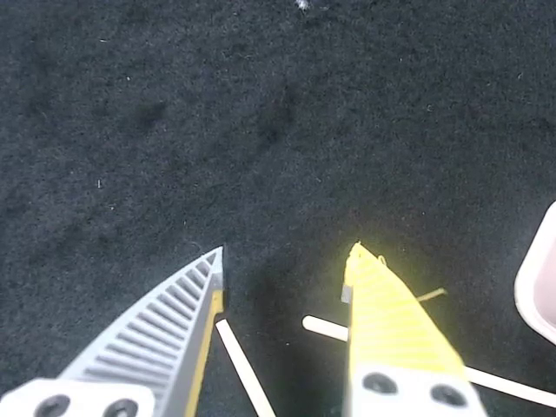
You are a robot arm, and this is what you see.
Input: Which is closer to where the photo was taken from, the point at (503, 177) or the point at (362, 354)?
Output: the point at (362, 354)
Input: distance from the point at (503, 177) to the point at (305, 326)?
Output: 11.9 centimetres
Input: Estimate depth: the point at (82, 128).
Output: 16.5 centimetres
Input: From where this photo was taken, how far away is the point at (474, 380)?
Output: 16.9 centimetres
Input: If you measured straight from the point at (362, 354) to the point at (440, 305) with a ruler, what would you get?
Output: 10.2 centimetres
Input: Where along the depth axis is the point at (492, 294), counting from the camera?
Output: 17.8 centimetres
Input: What depth would a depth sensor at the camera report for the point at (305, 326)?
Output: 16.3 centimetres
